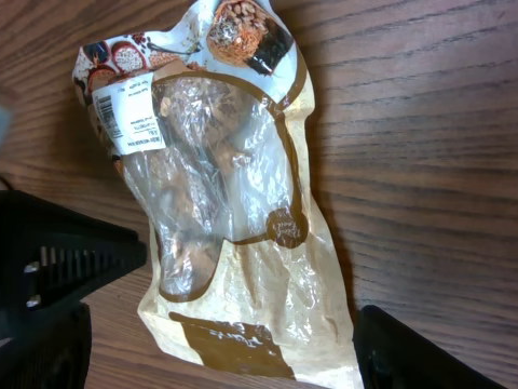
> Is the robot's tool lined up with the packet, allowing 3 centimeters of error? (yes/no)
No
> how far forward along the approach axis is the packet relative to the finger tips
(in centimeters) A rough figure will do.
10
